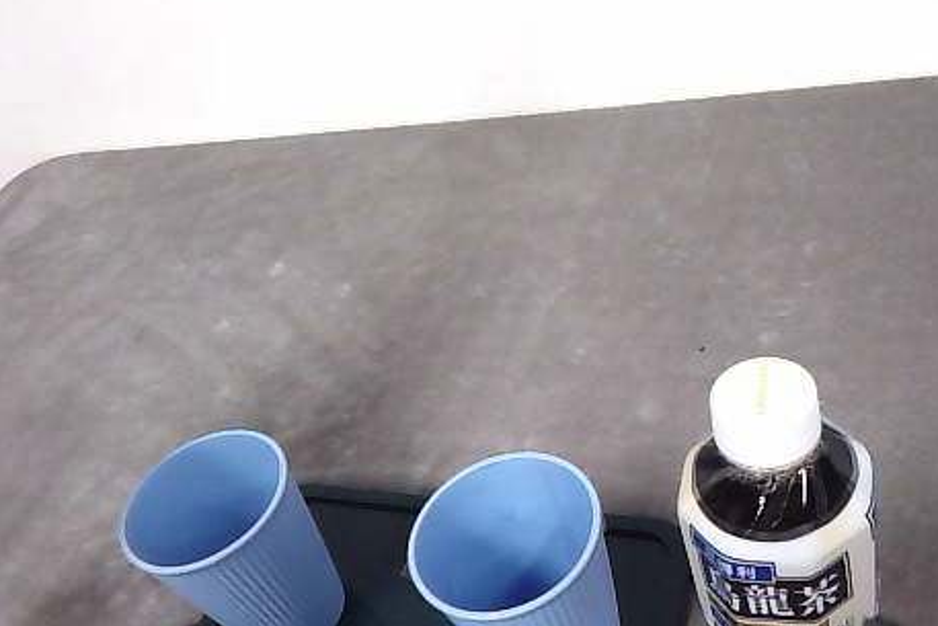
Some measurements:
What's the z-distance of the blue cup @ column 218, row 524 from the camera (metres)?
Relative to the camera, the blue cup @ column 218, row 524 sits at a depth of 0.476 metres.

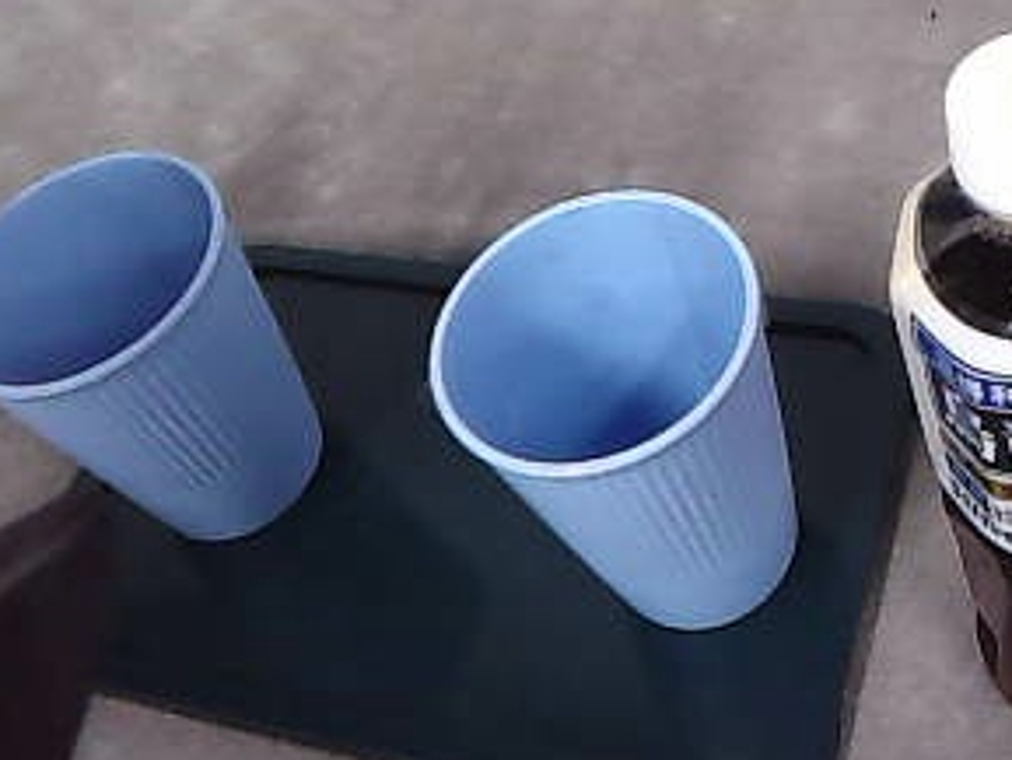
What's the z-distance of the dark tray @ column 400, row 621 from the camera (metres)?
Relative to the camera, the dark tray @ column 400, row 621 sits at a depth of 0.454 metres.

